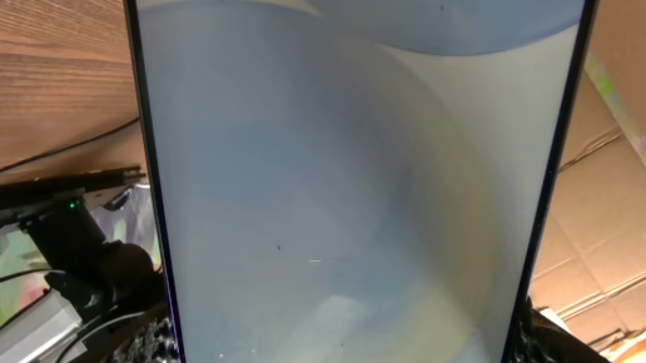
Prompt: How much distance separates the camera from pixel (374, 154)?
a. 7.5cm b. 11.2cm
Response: a

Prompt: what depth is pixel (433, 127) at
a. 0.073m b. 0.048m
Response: a

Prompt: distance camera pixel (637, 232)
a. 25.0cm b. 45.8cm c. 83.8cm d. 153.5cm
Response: c

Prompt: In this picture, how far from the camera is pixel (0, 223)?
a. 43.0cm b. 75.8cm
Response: a

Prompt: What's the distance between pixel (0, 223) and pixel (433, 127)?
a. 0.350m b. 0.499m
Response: b

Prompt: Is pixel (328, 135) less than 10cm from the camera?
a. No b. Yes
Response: b

